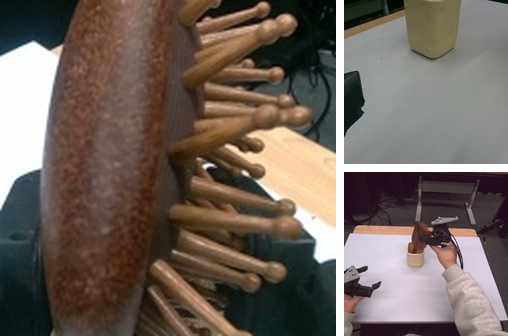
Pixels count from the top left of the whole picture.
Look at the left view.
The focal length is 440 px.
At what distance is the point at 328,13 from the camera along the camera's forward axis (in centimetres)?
174.1

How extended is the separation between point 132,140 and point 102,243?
0.015 meters

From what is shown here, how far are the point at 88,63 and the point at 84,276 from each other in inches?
1.20

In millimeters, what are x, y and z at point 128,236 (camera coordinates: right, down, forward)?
(-6, 9, 61)

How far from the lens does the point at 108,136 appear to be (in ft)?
0.199

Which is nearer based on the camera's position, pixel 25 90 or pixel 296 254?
pixel 296 254

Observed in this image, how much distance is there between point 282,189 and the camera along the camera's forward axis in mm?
413

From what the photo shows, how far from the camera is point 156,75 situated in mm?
62

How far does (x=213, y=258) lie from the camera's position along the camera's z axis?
8.2cm

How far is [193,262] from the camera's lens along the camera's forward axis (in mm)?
82

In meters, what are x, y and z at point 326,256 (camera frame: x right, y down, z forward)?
(0.114, 0.065, 0.346)

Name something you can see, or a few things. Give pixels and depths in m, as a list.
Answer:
- brush [108,185]: 0.060 m

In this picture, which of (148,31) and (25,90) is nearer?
(148,31)

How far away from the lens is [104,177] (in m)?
0.060

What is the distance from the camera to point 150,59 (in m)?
0.062

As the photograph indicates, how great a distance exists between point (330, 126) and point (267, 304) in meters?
1.509
